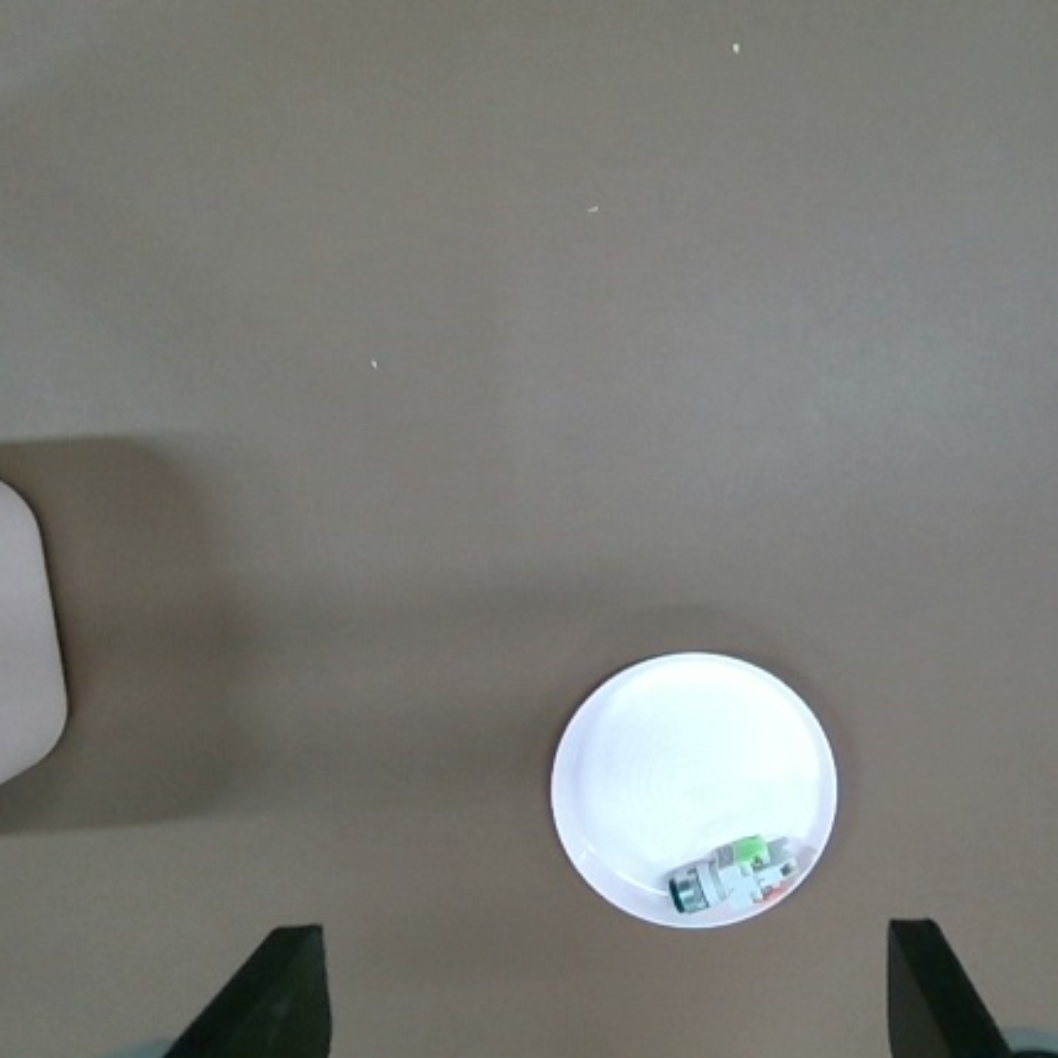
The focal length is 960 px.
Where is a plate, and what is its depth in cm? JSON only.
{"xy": [695, 751], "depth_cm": 62.3}
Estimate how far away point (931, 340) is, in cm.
59.3
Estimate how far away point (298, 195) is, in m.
0.585
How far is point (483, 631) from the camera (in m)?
0.620
